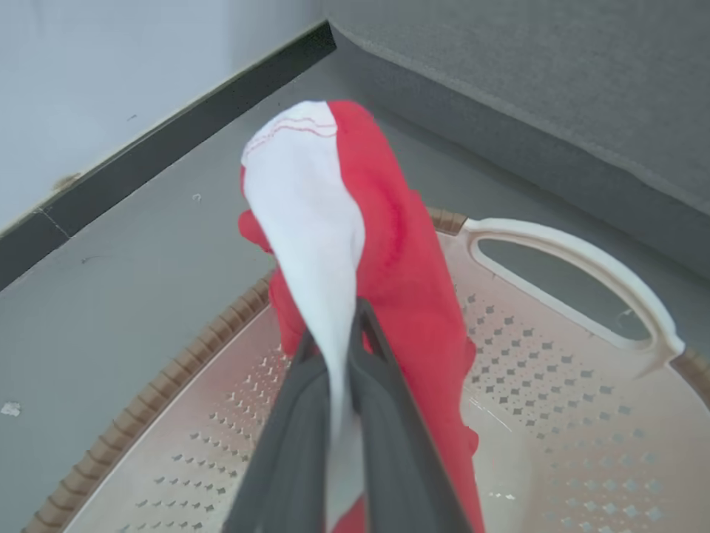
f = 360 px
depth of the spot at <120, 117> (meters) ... 0.35
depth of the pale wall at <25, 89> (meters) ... 0.27
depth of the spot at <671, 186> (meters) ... 0.24
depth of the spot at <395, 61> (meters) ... 0.31
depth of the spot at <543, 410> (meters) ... 0.22
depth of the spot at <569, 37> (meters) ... 0.22
